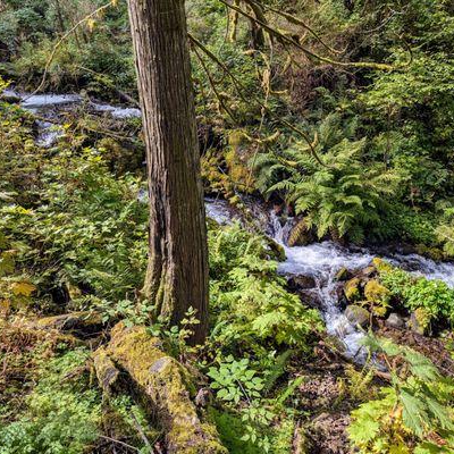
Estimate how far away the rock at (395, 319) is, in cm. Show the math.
Endpoints: (385, 321), (404, 321)
True span ≈ 31.8 cm
Span in pixels = 404 - 385 = 19 px
Focal length ≈ 340 px
Distance from the camera = focal length × true span / span in pixels = 340 × 31.8 / 19 = 569.1 cm
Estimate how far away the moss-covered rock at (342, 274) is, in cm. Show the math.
Endpoints: (334, 275), (352, 275)
True span ≈ 33.7 cm
Span in pixels = 352 - 334 = 18 px
Distance from the camera = focal length × true span / span in pixels = 340 × 33.7 / 18 = 636.6 cm
